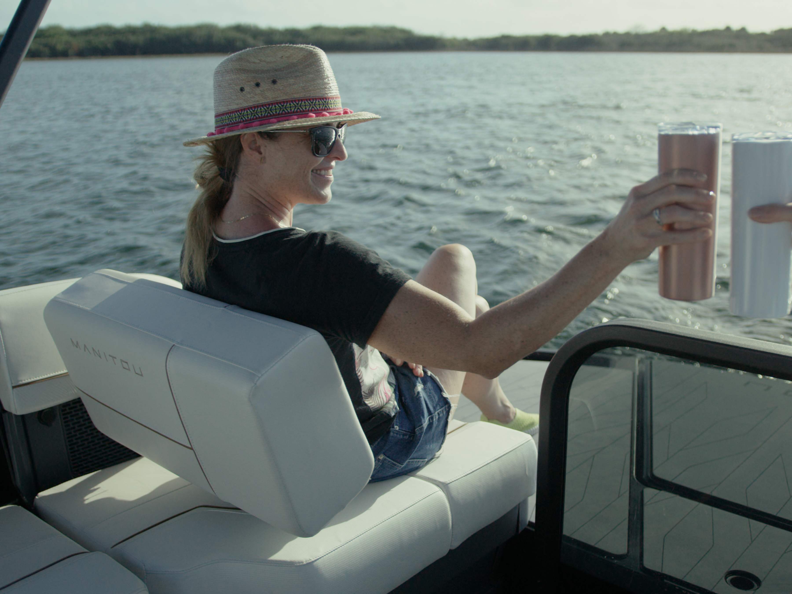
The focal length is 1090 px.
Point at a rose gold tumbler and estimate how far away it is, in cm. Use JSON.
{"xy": [698, 255], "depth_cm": 136.1}
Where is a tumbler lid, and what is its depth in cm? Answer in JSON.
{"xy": [688, 127], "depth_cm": 135.7}
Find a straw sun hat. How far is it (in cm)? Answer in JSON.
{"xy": [276, 92], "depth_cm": 182.6}
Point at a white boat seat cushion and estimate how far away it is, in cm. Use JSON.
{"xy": [215, 396], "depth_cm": 159.3}
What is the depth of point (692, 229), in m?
1.360
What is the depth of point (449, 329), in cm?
162.1
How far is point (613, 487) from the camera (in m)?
1.845
